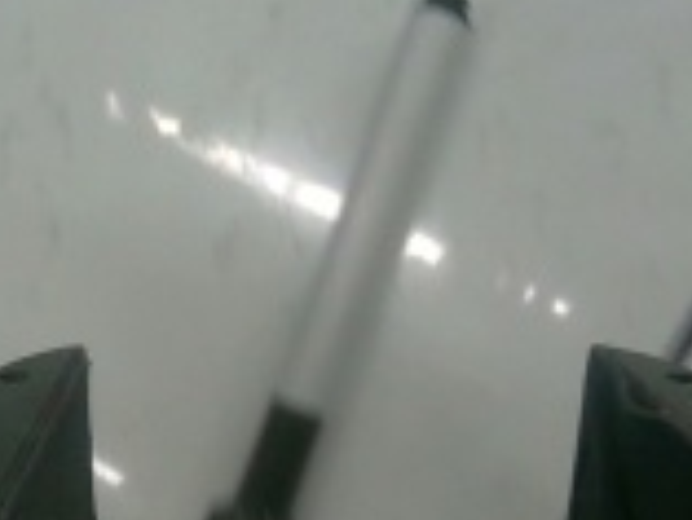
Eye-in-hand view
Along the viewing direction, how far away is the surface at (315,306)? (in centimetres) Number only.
17

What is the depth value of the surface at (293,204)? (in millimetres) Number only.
179

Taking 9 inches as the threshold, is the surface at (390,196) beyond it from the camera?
No.

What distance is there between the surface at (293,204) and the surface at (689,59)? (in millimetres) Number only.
71

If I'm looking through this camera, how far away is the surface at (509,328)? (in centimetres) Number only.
17

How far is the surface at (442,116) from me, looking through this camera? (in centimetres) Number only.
18

